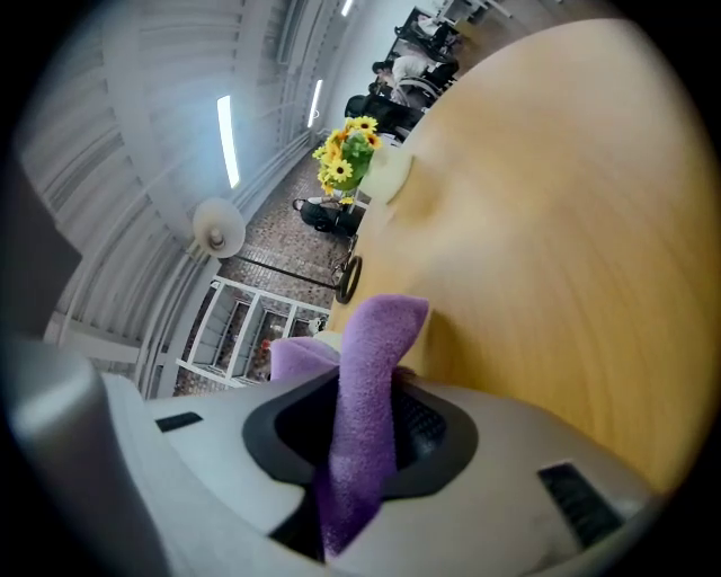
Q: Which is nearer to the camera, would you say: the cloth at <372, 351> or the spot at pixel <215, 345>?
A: the cloth at <372, 351>
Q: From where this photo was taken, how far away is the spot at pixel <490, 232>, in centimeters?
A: 9.9 cm
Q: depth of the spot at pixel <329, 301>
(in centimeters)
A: 262.3 cm
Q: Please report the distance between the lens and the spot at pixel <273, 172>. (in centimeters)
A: 309.2 cm
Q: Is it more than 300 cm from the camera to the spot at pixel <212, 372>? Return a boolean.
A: false
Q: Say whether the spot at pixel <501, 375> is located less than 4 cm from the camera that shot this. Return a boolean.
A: false
